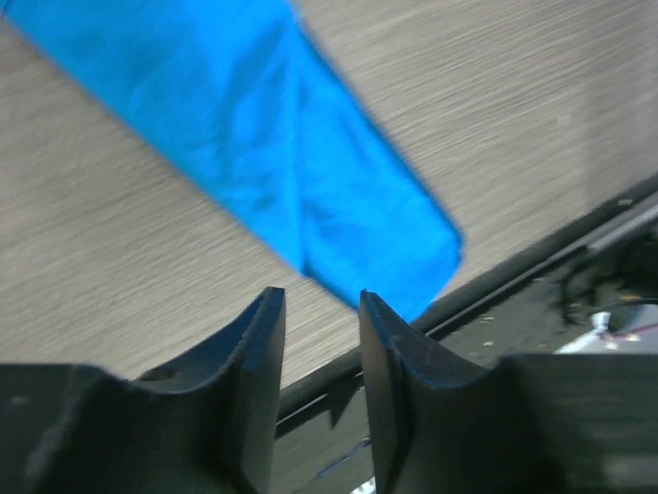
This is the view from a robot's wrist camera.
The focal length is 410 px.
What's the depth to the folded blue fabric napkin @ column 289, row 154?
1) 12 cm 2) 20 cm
2) 20 cm
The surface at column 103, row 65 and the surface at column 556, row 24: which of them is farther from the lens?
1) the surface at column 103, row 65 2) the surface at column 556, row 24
2) the surface at column 556, row 24
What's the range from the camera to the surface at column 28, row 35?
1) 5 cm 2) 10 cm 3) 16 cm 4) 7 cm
3) 16 cm
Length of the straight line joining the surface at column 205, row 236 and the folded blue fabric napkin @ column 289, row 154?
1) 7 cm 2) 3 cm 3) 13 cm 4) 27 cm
1) 7 cm
